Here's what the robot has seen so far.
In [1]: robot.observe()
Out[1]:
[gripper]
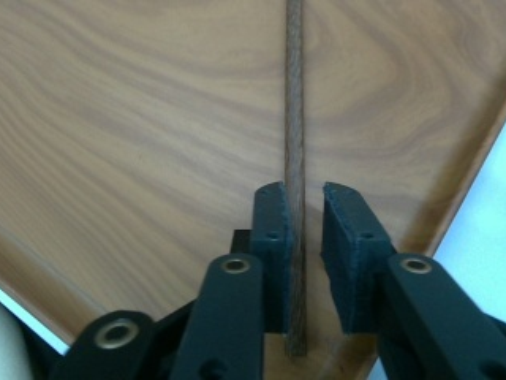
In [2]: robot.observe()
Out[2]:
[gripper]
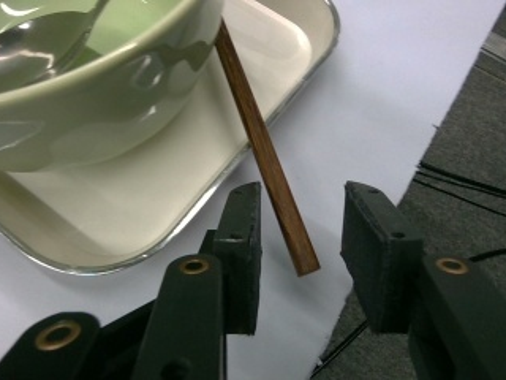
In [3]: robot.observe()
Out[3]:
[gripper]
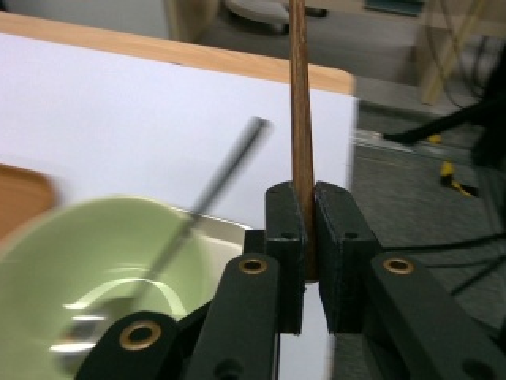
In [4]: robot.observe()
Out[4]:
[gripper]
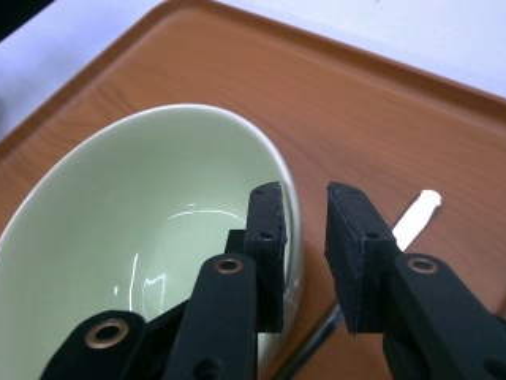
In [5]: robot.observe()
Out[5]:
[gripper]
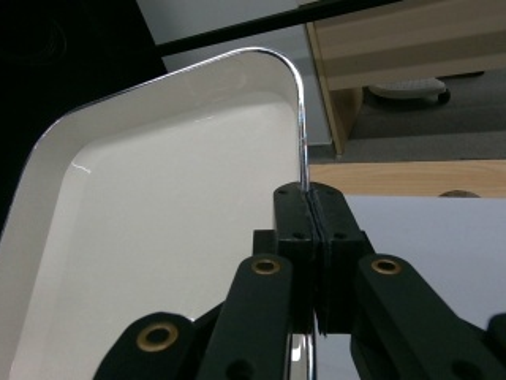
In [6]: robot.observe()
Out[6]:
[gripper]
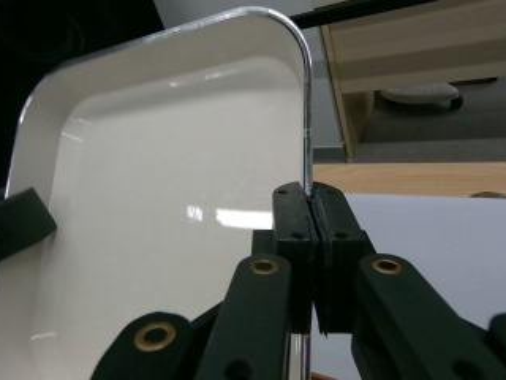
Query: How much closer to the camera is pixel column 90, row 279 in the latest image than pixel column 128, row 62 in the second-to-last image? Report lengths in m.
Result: 1.169 meters
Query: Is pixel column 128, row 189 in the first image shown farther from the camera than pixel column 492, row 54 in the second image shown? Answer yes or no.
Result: no
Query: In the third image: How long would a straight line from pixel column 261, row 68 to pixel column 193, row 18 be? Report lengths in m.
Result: approx. 1.371 meters
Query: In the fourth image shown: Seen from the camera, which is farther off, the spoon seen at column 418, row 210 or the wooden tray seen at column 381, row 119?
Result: the wooden tray
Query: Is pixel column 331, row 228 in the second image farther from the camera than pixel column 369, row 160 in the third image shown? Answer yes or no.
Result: no
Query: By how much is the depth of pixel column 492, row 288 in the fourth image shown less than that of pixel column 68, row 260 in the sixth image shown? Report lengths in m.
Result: 0.092 meters
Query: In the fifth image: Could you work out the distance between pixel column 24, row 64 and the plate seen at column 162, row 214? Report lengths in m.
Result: approx. 1.268 meters
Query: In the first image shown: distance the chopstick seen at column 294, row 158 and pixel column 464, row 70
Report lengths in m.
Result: approx. 0.076 meters
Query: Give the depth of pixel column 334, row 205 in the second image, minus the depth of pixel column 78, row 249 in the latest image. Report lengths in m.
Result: -0.089 meters
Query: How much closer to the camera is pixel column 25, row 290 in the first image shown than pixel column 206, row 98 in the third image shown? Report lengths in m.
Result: 0.277 meters
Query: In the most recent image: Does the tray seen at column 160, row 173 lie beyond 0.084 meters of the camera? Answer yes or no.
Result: yes
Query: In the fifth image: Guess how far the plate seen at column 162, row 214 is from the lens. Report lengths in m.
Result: approx. 0.200 meters
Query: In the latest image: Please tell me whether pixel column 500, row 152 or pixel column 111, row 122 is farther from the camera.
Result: pixel column 500, row 152
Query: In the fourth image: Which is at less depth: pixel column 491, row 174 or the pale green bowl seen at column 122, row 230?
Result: pixel column 491, row 174
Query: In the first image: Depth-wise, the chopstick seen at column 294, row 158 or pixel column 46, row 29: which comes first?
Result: the chopstick seen at column 294, row 158
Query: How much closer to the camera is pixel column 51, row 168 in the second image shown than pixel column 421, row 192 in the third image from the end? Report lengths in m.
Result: 0.053 meters
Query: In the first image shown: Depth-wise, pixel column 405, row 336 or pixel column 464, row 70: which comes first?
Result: pixel column 405, row 336
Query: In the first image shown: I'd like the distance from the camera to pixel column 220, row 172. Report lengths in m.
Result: approx. 0.128 meters
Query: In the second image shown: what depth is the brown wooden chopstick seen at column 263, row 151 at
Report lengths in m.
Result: approx. 0.101 meters
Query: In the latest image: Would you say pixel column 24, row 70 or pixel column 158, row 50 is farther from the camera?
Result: pixel column 24, row 70
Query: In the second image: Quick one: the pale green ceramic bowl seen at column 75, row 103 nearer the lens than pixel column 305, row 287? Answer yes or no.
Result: yes
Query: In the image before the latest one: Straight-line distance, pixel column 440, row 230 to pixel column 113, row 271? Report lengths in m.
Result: approx. 0.282 meters
